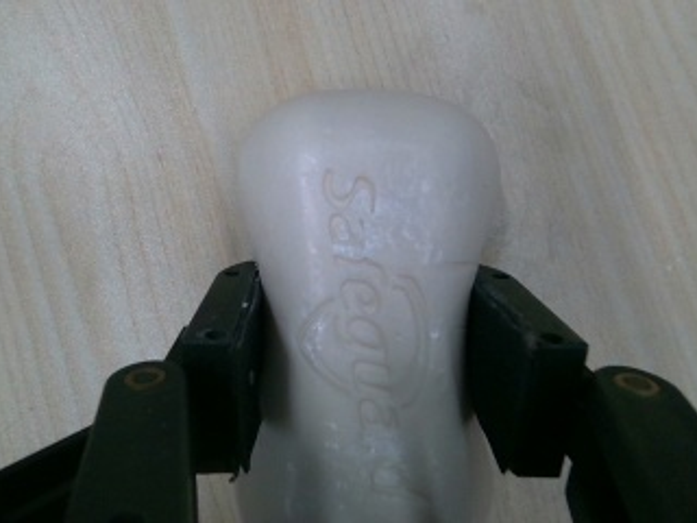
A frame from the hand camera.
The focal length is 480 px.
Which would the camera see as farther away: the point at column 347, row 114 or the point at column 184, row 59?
The point at column 184, row 59 is further.
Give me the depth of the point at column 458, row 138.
Roughly 74 millimetres.
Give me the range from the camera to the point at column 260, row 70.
Its depth is about 110 millimetres.
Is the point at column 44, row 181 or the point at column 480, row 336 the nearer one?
The point at column 480, row 336 is closer.
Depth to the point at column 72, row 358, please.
Close to 106 millimetres.
